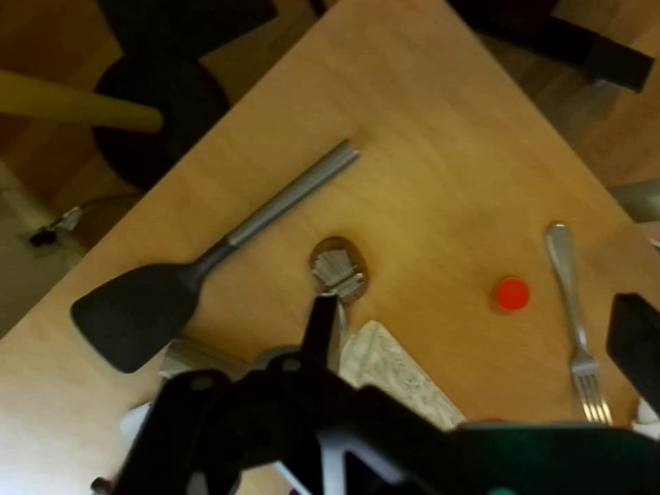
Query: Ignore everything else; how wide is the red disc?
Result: 3.6 centimeters
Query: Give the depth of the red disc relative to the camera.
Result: 49.5 centimeters
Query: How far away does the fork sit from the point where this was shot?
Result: 49.2 centimeters
